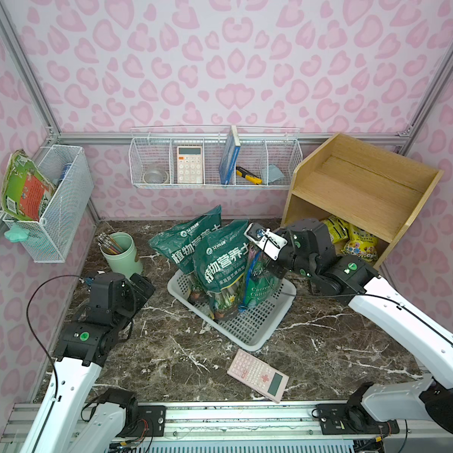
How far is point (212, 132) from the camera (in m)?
0.961
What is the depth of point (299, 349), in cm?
87.5
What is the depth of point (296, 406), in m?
0.780
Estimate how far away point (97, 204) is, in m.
1.213
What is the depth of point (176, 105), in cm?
91.2
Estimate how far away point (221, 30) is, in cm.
76.4
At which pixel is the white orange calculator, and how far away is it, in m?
(189, 158), 0.955 m
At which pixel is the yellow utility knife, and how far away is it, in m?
(249, 176), 0.986 m
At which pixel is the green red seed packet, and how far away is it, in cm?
(26, 191), 74.7 cm
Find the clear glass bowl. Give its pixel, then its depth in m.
(150, 176), 0.984 m
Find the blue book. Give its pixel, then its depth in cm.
(230, 155), 88.1 cm
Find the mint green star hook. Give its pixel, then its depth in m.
(15, 234), 0.636 m
